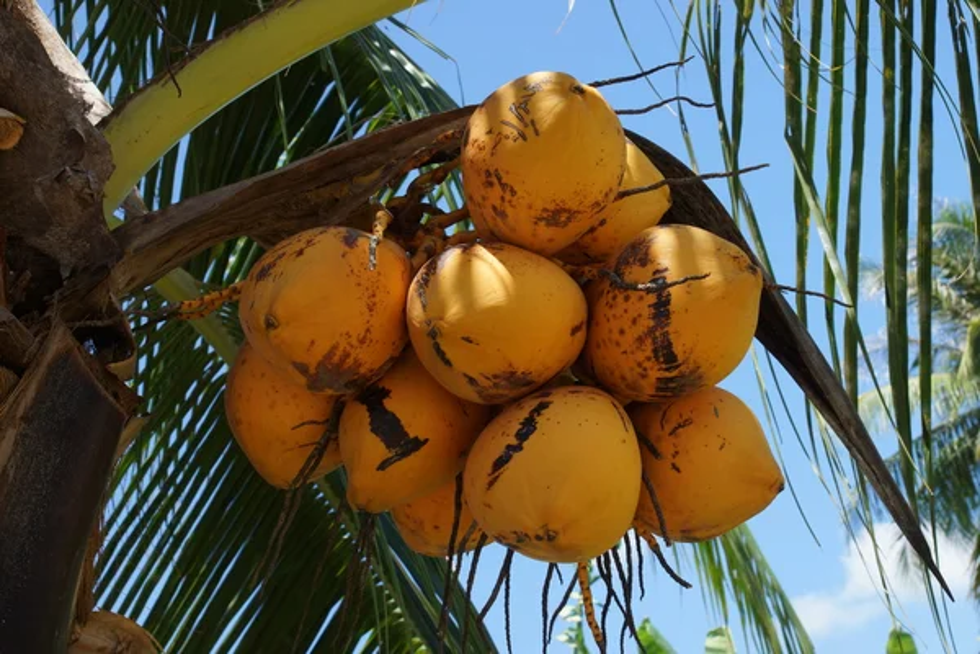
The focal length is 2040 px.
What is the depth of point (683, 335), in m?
2.26
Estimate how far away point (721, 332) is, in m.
2.27
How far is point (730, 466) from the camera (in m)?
2.32
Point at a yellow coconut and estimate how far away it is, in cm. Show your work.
Location: (541, 161)
Endpoints: (508, 242), (574, 77)
Span in the image = sqrt((574 - 508)^2 + (242 - 77)^2) = 178 px
True span ≈ 20.2 cm
Distance = focal length * true span / span in the image = 2040 * 20.2 / 178 = 231.5 cm
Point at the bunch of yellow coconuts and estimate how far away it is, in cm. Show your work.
Location: (515, 352)
Endpoints: (236, 362), (750, 342)
Span in the image = sqrt((750 - 236)^2 + (362 - 342)^2) = 514 px
True span ≈ 58.3 cm
Distance = focal length * true span / span in the image = 2040 * 58.3 / 514 = 231.4 cm
